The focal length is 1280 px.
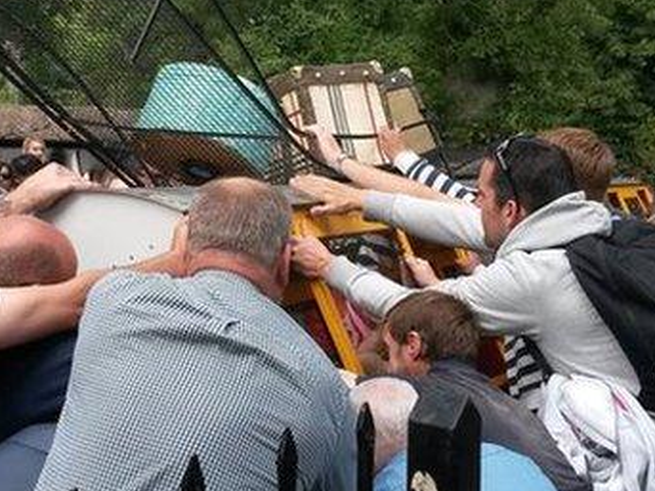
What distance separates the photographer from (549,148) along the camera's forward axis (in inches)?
150

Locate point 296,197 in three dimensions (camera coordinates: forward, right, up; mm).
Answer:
(4294, -103, 160)

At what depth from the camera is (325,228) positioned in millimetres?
4357

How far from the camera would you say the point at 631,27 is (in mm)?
31623

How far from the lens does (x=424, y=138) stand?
5.88 meters

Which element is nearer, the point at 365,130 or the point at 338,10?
the point at 365,130

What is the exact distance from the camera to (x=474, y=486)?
180cm

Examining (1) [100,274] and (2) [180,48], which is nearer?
(1) [100,274]

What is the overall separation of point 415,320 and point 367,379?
0.41 meters

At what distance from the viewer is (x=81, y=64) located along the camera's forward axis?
4.41 meters

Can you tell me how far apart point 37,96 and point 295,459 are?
2817 millimetres

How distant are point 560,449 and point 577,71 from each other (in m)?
21.9

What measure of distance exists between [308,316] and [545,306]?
98cm

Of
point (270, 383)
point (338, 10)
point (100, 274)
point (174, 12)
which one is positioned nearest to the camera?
point (270, 383)

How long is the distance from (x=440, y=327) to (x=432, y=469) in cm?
176

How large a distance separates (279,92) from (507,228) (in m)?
1.68

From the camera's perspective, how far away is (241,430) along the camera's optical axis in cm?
242

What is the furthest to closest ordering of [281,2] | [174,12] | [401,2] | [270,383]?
1. [281,2]
2. [401,2]
3. [174,12]
4. [270,383]

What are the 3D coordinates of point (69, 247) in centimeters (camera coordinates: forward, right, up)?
(332, -67, -1)

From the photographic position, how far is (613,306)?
348cm

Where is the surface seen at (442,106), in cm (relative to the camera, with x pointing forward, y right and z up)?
(2266, 202, 246)

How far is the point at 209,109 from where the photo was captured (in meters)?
4.34

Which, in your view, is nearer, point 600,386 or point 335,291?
point 600,386
